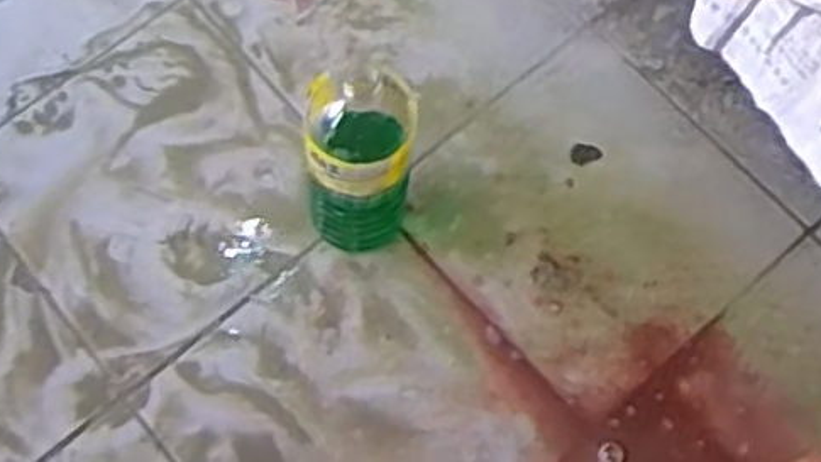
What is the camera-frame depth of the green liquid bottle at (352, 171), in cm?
89.6
